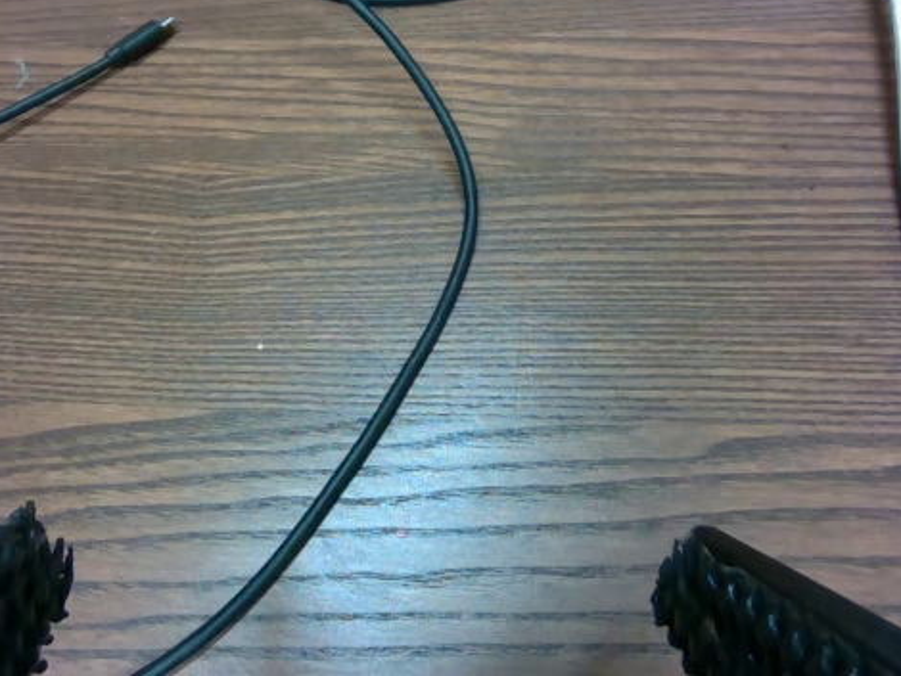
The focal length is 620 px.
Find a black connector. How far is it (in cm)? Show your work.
Position in the image: (135, 46)
Edge pixels: (111, 62), (173, 20)
Size in pixels = sqrt((173 - 111)**2 + (62 - 20)**2) = 75 px
Actual size ~ 3.2 cm
Depth = focal length * actual size / size in pixels = 620 * 3.2 / 75 = 26.5 cm
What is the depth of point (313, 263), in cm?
21.3
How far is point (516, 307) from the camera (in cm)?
20.0
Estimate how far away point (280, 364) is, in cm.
19.8
